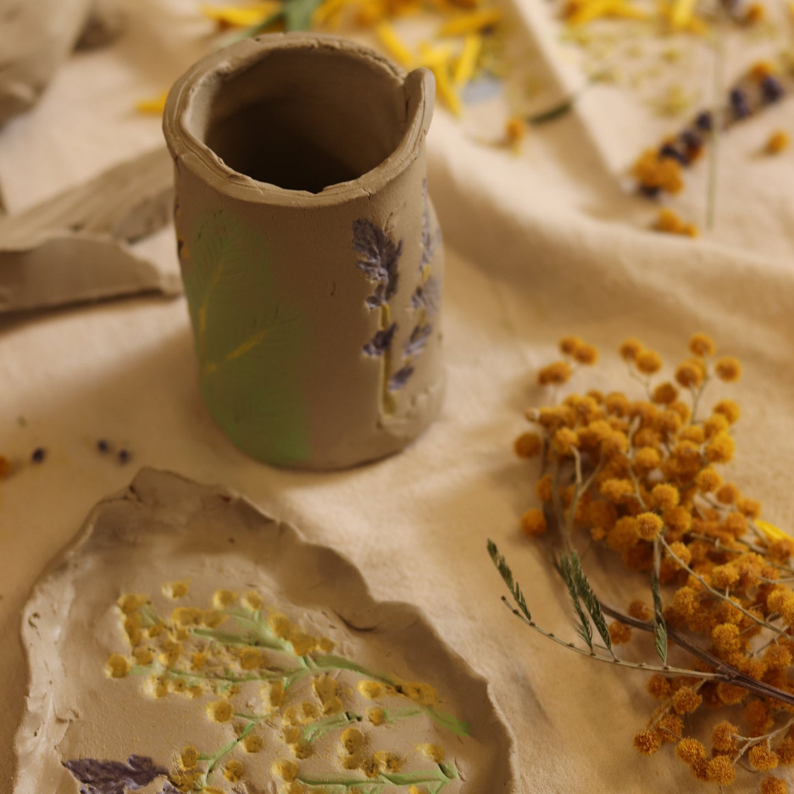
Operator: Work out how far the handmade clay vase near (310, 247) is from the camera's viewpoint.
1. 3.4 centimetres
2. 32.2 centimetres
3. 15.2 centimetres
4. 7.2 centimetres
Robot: 2. 32.2 centimetres
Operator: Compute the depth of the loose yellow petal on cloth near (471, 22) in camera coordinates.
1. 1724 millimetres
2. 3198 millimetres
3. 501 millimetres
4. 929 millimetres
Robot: 3. 501 millimetres
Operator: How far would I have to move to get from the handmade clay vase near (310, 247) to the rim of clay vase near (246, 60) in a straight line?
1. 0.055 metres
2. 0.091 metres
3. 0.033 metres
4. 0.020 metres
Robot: 1. 0.055 metres
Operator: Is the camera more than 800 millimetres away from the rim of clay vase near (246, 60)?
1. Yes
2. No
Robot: 2. No
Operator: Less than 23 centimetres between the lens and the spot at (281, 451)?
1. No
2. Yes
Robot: 1. No
